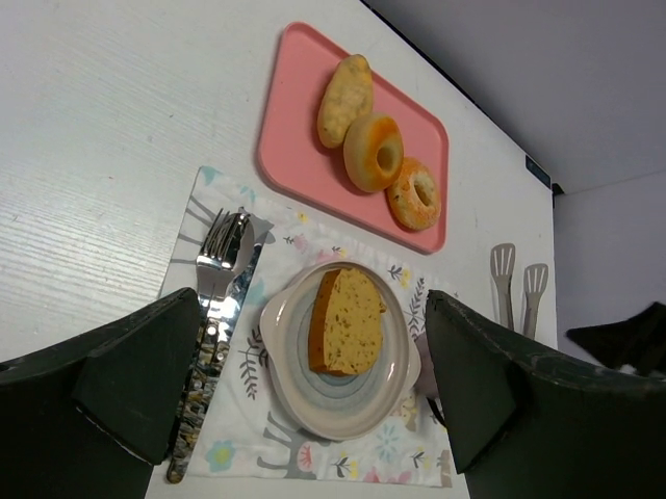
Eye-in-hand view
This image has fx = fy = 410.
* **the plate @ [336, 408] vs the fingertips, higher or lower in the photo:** Lower
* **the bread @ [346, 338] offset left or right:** Right by 26 mm
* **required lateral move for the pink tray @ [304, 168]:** Left
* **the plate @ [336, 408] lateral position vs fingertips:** Right by 17 mm
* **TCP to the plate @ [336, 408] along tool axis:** 62 mm
